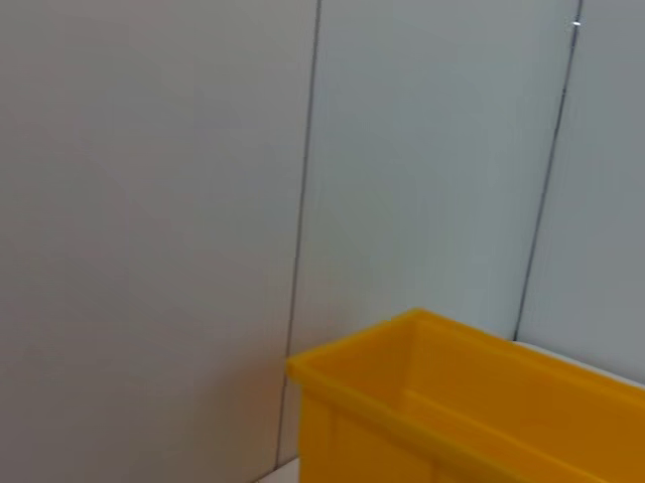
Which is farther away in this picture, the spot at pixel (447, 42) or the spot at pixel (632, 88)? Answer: The spot at pixel (632, 88), it's more distant.
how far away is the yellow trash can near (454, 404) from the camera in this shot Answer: About 41.5 cm from the camera.
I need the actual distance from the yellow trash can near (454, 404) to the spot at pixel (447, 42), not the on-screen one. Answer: My estimate is 26.3 cm.
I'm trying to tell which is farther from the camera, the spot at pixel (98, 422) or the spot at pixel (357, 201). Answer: The spot at pixel (357, 201) is further away.
